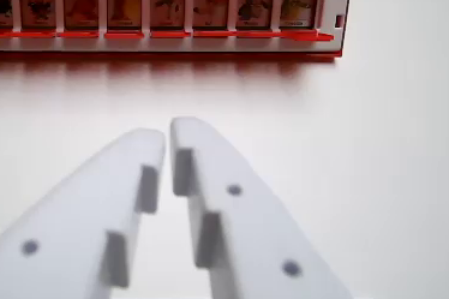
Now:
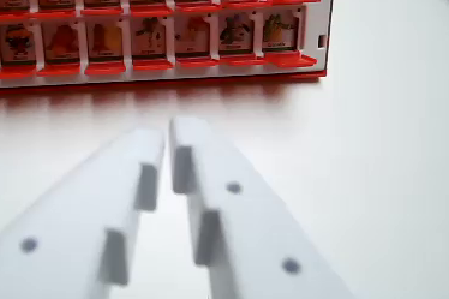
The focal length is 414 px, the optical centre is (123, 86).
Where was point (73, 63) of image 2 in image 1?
[92, 30]
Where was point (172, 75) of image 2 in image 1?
[189, 47]
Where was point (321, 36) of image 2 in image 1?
[338, 16]
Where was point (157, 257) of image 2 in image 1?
[166, 218]
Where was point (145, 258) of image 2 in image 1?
[154, 218]
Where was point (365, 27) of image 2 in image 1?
[382, 14]
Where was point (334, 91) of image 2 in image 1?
[349, 72]
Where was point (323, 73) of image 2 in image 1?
[339, 54]
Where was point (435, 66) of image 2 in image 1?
out of view
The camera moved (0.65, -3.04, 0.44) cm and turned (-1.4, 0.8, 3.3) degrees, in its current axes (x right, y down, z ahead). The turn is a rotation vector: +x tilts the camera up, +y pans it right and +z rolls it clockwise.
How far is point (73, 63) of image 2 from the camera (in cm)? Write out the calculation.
Match in image 1: (92, 30)
Lens distortion: small
Corrected for the turn = (92, 30) rotated by (1.4, -0.8, -3.3) degrees = (83, 22)
Disparity in y = 22 - 63 = -41 px
Pixels from centre = 22 - 86 = -64 px
Depth = (focal length × move down - pixels from centre × move ahead) / disparity = (414 × (-3.04) - (-64) × 0.44) / (-41) = (-1258.56 - (-28.16)) / (-41) = -1230.4 / (-41) = 30.0 cm
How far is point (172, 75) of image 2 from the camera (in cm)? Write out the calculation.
Match in image 1: (189, 47)
Lens distortion: small
Corrected for the turn = (189, 47) rotated by (1.4, -0.8, -3.3) degrees = (181, 33)
Disparity in y = 33 - 75 = -42 px
Pixels from centre = 33 - 86 = -53 px
Depth = (focal length × move down - pixels from centre × move ahead) / disparity = (414 × (-3.04) - (-53) × 0.44) / (-42) = (-1258.56 - (-23.32)) / (-42) = -1235.24 / (-42) = 29.4 cm
